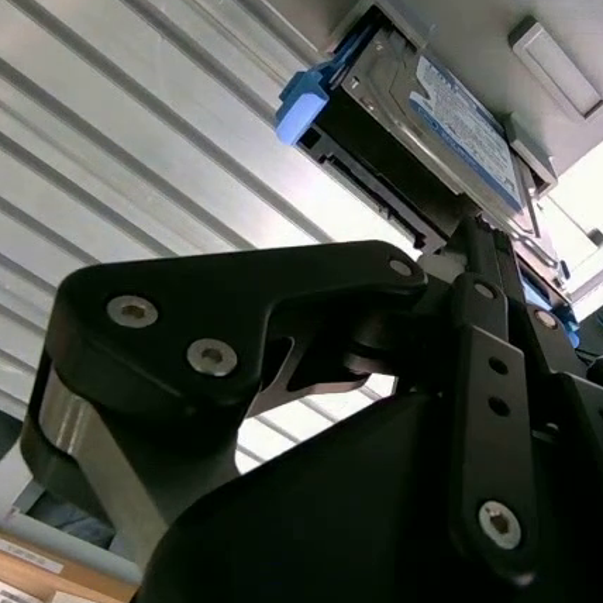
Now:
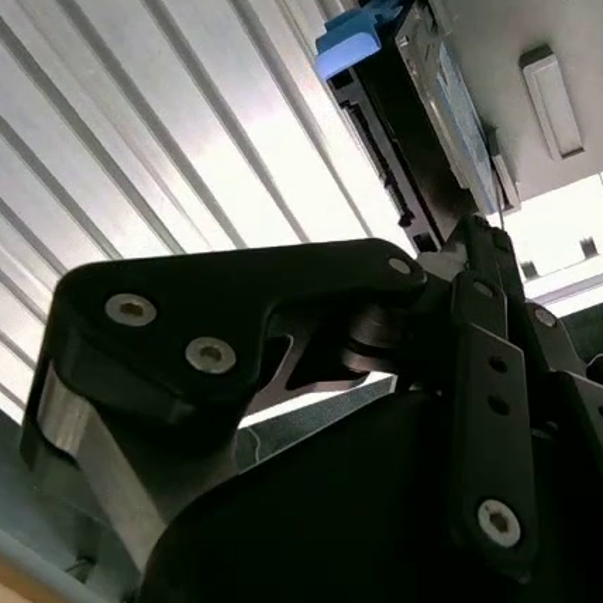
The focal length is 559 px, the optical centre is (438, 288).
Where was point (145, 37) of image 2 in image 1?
[181, 153]
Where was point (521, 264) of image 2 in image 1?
[589, 232]
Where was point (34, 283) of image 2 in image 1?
hidden
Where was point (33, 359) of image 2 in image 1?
hidden
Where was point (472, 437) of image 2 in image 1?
on the gripper
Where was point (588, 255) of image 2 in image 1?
out of view
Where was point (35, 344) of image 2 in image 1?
hidden
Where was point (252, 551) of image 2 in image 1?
on the gripper
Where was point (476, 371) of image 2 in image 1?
on the gripper
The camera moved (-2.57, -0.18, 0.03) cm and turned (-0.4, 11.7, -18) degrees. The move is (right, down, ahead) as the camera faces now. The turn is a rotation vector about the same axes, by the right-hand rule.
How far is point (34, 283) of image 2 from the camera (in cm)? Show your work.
Same point in image 1: hidden, so can't triangulate
Depth by eye ~ 36.6 cm
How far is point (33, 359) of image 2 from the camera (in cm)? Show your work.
Same point in image 1: hidden, so can't triangulate
Depth by eye ~ 40.2 cm
